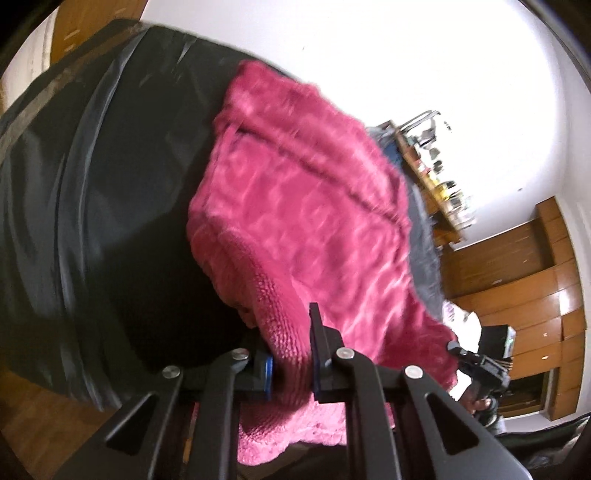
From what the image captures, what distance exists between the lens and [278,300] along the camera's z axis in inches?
3.88

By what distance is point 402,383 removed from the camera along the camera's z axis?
0.065 meters

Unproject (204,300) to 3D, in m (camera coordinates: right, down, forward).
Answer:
(-0.093, 0.054, 0.225)

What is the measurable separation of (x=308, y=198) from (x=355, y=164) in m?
0.146

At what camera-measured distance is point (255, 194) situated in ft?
0.953

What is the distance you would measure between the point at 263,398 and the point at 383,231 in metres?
0.435

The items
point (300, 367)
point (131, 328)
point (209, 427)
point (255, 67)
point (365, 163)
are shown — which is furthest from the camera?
point (365, 163)

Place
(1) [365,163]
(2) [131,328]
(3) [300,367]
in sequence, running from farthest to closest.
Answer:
1. (1) [365,163]
2. (2) [131,328]
3. (3) [300,367]

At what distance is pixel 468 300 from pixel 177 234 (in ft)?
14.112

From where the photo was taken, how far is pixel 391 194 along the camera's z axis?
515mm

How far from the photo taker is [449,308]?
1297 millimetres

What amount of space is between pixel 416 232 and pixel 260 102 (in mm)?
580

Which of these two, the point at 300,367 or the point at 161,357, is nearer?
the point at 300,367

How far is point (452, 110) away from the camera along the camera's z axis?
1.342 m

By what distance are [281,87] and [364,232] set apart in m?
0.315

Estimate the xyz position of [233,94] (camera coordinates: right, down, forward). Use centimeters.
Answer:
(-9.5, -24.7, 29.4)

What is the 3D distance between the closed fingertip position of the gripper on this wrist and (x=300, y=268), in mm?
169

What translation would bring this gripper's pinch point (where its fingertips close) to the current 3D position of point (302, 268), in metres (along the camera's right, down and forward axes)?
(0.013, -0.009, 0.170)

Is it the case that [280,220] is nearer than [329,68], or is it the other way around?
[280,220]

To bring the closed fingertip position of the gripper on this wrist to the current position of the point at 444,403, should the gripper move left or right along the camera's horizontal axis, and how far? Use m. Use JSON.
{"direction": "right", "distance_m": 0.049}

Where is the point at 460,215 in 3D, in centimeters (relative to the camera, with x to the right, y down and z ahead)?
(225.9, -46.4, 244.3)

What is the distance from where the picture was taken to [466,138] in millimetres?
1556

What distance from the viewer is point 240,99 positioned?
0.972 feet

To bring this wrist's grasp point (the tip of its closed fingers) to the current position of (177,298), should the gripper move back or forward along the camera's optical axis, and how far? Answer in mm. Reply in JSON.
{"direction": "forward", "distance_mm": 78}

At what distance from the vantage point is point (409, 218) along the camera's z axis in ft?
2.070

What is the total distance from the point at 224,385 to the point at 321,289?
0.825 ft

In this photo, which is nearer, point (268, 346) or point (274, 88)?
point (268, 346)
